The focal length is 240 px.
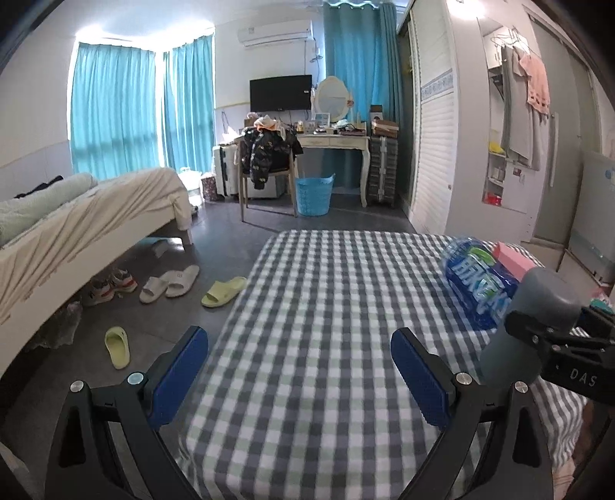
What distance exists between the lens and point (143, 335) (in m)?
0.838

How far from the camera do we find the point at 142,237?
114.1cm

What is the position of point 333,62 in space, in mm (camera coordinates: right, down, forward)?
(390, -2230, 1899)

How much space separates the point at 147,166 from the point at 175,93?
118.4 cm

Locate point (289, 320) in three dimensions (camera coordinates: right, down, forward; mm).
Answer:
(-9, 58, 234)

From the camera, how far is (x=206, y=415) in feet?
0.464

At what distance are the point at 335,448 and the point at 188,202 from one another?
162.2 cm

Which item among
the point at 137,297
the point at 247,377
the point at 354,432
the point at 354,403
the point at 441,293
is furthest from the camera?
the point at 137,297

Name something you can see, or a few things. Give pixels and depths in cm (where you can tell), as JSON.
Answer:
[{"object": "checked worktop", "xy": [315, 308], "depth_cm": 24.9}, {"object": "blue-labelled water bottle", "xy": [477, 285]}, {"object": "pink box", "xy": [515, 258]}, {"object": "grey cup", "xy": [544, 295]}]

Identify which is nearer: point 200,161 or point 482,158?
point 482,158

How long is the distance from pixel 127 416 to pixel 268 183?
2.575 metres

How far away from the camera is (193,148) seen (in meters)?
2.827

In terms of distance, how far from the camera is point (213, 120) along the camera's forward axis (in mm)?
2580

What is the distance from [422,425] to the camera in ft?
0.413

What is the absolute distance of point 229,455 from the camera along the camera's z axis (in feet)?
0.378

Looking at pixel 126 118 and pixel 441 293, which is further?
pixel 126 118

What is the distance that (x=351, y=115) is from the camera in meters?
2.130

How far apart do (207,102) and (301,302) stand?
3356 millimetres
